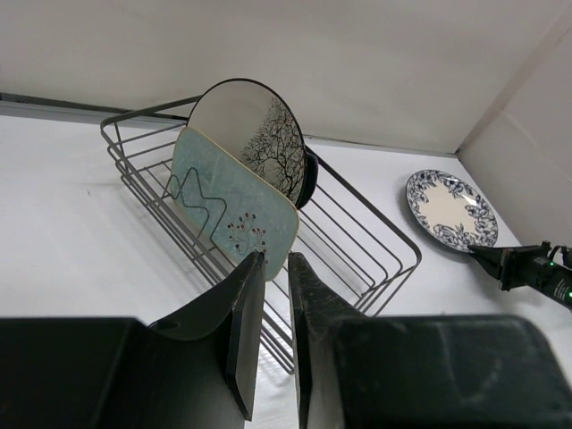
From the lens, point (161,121) is about 636 mm away.
Between point (218,301) and point (189,183), the nearer to the camera turns out to be point (218,301).
Of point (236,373) and point (59,414), the shallower in depth is point (59,414).
The real-world distance between point (161,121) and point (59,414) is approximately 673 mm.
The actual distance between point (436,221) and point (189,183) is close to 509 mm.
